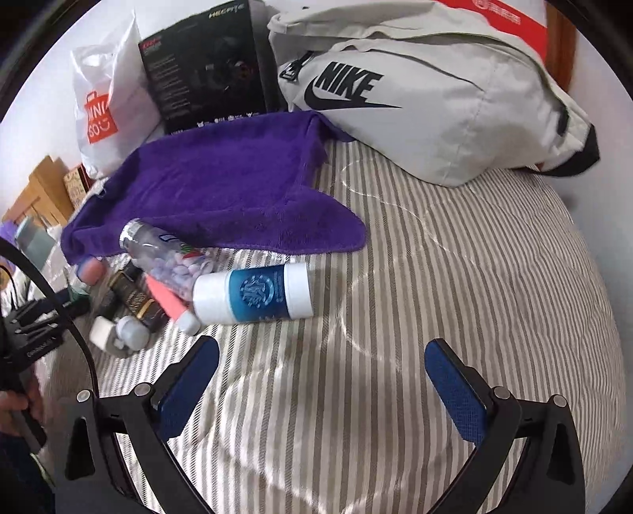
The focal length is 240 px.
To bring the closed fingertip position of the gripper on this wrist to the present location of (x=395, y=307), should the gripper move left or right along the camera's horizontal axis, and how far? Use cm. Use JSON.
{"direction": "right", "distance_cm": 5.0}

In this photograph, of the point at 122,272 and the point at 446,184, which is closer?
the point at 122,272

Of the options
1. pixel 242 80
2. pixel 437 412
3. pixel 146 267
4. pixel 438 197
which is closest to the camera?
pixel 437 412

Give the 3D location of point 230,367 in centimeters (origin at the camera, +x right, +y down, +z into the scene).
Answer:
(-6.0, 6.5, 14.4)

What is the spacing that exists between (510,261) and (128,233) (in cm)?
32.5

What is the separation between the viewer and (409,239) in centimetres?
19.3

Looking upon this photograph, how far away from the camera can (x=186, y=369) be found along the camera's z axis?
0.08m

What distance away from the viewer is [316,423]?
12.3cm

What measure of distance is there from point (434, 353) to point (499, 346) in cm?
9.0

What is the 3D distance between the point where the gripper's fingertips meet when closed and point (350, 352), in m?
0.03

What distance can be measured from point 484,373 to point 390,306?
0.09m

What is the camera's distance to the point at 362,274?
178 mm

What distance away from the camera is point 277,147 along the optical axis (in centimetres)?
28.1

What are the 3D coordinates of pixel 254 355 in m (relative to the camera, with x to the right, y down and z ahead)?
(-0.044, 0.057, 0.149)

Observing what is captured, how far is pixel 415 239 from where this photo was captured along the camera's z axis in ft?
0.63

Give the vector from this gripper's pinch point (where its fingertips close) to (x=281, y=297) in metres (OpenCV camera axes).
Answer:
(-0.025, -0.020, 0.009)

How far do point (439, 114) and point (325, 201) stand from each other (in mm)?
134

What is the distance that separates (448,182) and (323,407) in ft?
0.79

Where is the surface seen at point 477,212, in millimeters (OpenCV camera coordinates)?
(160, -58, 208)

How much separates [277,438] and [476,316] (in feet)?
0.52

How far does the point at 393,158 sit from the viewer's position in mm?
242

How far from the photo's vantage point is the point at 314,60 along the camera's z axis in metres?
0.24

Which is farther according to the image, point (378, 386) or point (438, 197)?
point (438, 197)

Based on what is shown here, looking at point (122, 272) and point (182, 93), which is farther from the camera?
point (182, 93)

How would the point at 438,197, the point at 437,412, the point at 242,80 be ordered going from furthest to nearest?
the point at 242,80 → the point at 438,197 → the point at 437,412

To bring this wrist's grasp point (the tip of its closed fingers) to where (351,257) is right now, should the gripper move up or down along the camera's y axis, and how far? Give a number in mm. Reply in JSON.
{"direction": "up", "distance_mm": 45}

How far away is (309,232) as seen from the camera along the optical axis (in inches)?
6.99
